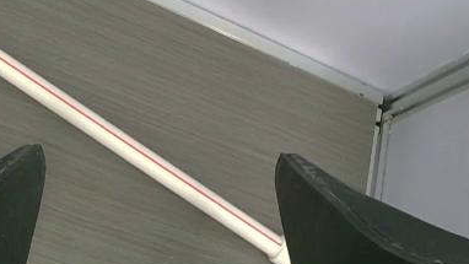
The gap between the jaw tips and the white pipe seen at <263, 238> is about 0.44 m.
